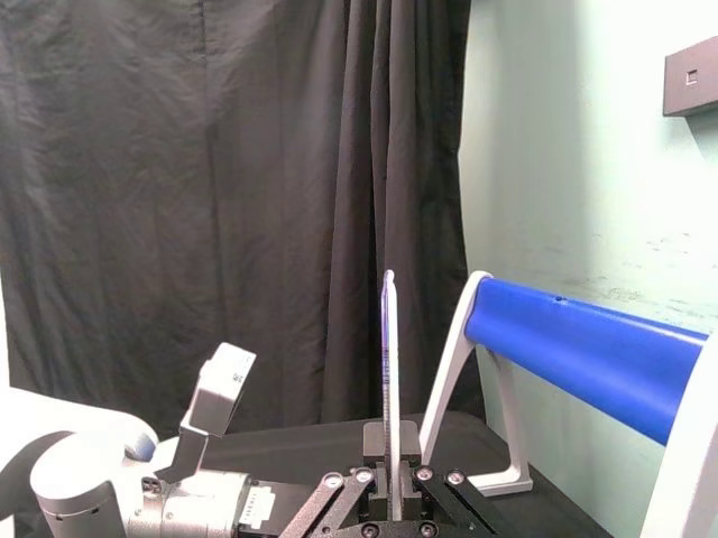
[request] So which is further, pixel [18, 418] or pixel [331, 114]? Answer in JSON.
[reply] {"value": "pixel [331, 114]"}
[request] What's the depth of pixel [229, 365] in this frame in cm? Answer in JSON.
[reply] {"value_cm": 26}
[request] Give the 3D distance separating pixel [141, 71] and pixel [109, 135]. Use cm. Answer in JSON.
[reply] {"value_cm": 20}
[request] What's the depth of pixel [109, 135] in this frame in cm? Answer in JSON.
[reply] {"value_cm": 124}
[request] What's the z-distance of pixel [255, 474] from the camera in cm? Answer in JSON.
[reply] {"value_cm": 60}
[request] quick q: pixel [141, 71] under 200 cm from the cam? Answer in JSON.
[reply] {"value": true}
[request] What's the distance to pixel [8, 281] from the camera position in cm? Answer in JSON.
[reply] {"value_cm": 133}
